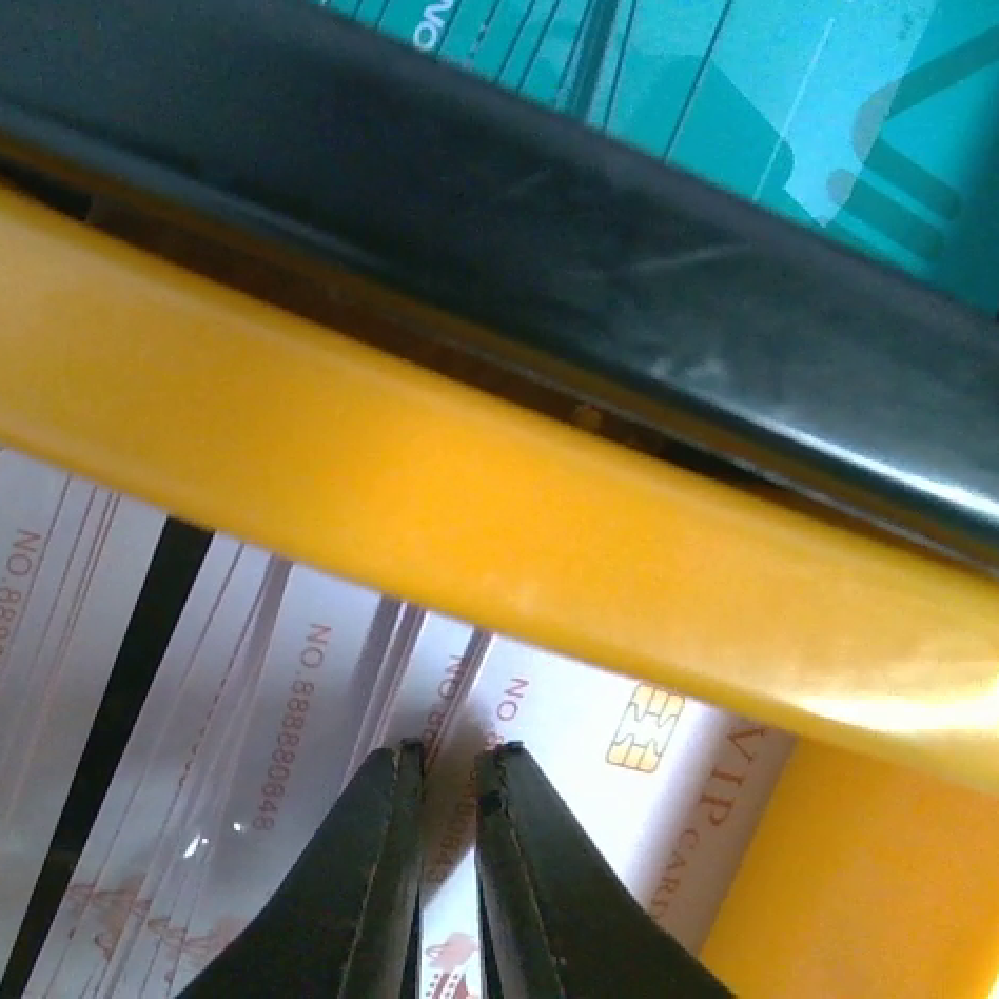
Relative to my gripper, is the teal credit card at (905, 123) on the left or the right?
right

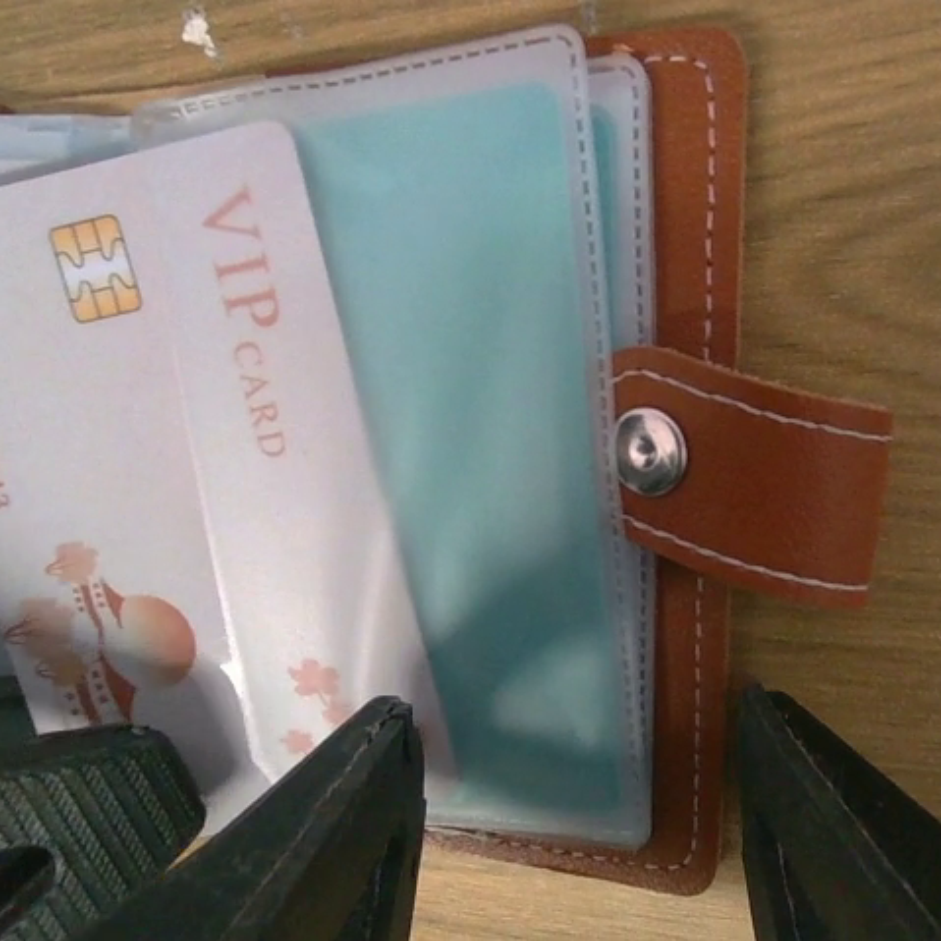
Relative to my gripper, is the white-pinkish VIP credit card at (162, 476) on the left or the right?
left

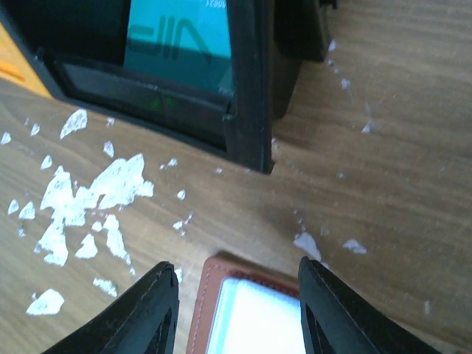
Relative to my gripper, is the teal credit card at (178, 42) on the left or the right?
left

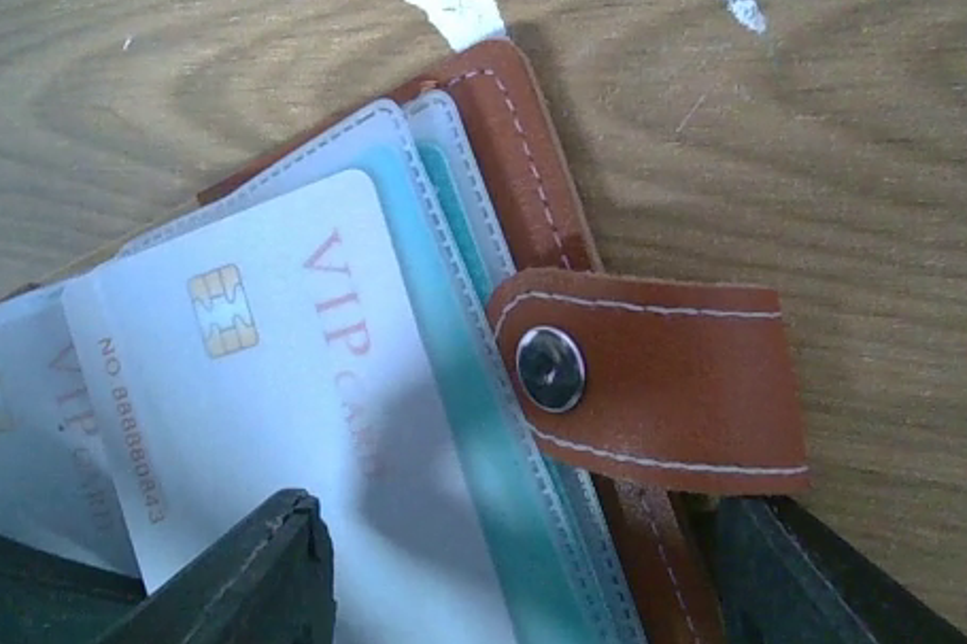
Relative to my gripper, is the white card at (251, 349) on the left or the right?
left

